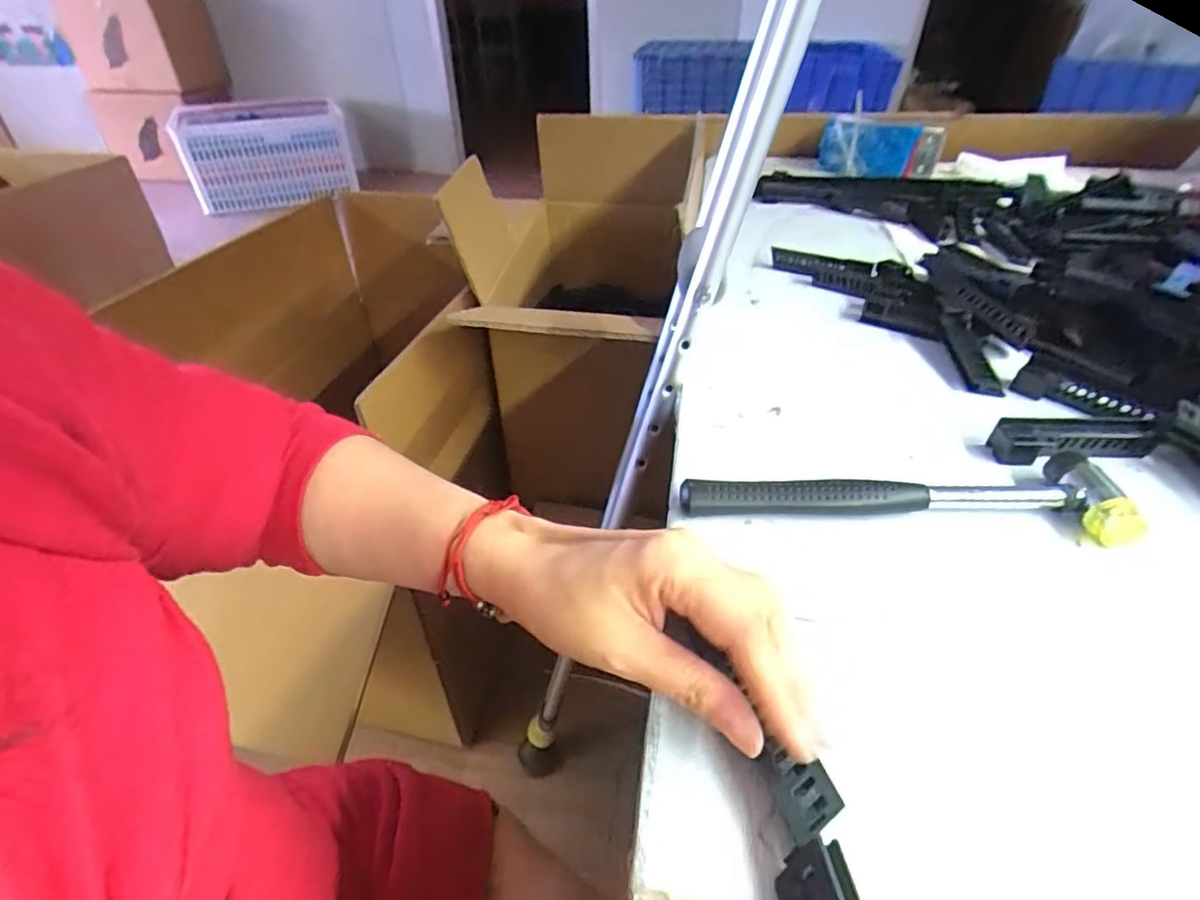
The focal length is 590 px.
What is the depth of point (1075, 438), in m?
0.361
